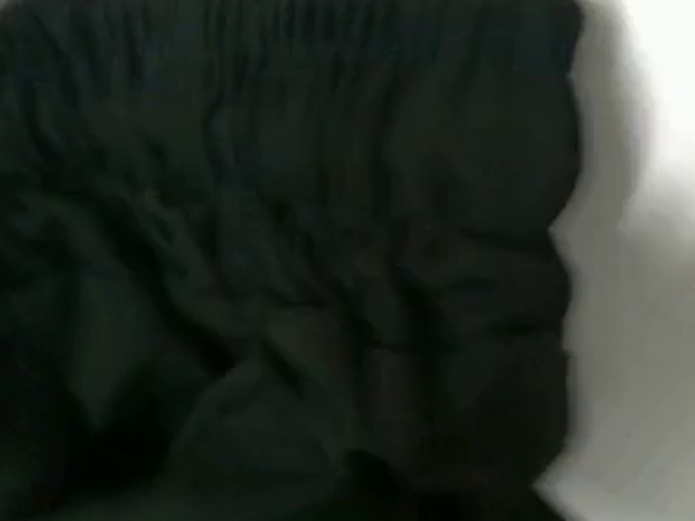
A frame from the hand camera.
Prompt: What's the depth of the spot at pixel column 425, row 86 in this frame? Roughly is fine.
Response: 4 in

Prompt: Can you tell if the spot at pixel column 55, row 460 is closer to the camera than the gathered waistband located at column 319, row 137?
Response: No

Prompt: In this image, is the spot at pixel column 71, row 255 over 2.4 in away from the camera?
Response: Yes

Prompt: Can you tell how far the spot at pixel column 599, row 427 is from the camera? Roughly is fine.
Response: 5 in

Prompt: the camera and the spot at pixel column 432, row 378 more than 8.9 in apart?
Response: No

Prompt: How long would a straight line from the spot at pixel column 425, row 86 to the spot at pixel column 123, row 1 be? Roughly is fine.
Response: 2 in

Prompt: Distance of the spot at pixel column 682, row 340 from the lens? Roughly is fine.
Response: 5 in

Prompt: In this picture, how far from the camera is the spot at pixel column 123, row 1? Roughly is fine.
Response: 5 in

